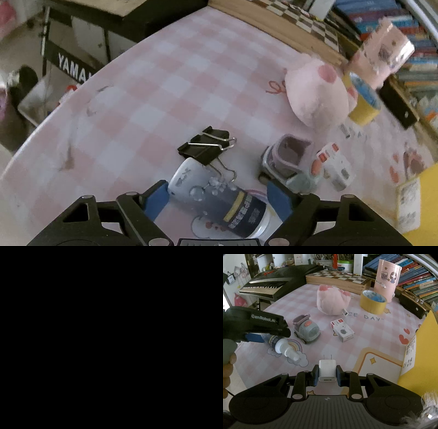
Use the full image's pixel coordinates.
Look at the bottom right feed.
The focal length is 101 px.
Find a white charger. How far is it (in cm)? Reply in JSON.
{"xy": [327, 370], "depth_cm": 13.0}
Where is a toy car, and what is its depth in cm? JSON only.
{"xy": [307, 328], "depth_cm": 18.5}
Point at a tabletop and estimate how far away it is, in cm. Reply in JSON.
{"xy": [370, 337], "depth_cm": 21.4}
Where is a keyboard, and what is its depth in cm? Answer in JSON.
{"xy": [276, 286], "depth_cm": 41.2}
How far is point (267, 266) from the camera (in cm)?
75.4
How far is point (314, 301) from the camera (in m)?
0.31
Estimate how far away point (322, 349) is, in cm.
20.0
